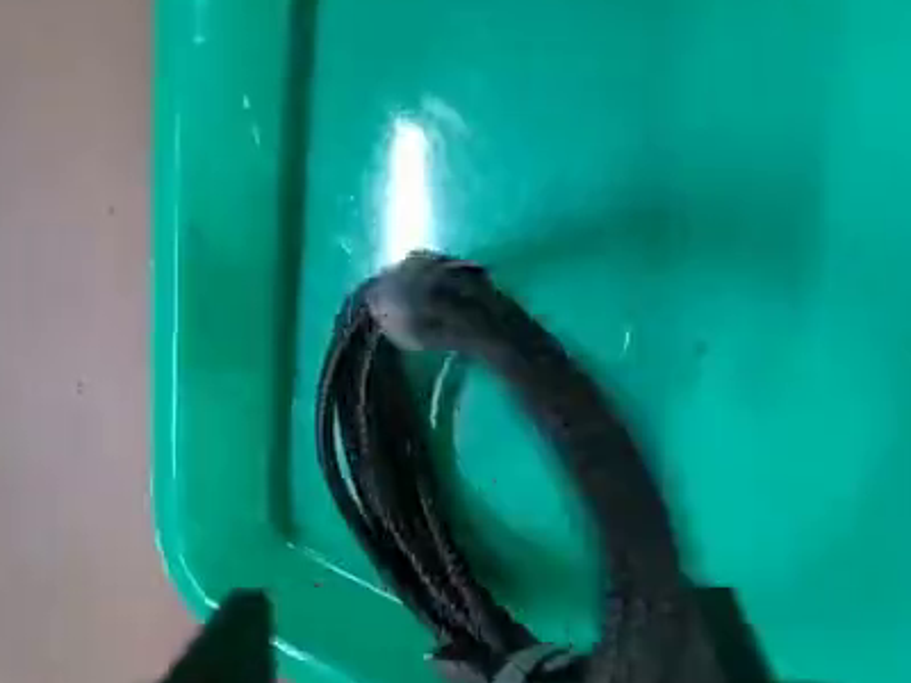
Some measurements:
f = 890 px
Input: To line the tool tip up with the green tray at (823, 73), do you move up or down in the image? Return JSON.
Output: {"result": "up"}
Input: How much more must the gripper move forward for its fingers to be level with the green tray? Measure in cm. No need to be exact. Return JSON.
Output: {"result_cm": 5}
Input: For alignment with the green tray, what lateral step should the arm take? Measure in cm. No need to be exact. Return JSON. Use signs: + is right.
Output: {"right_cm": 7}
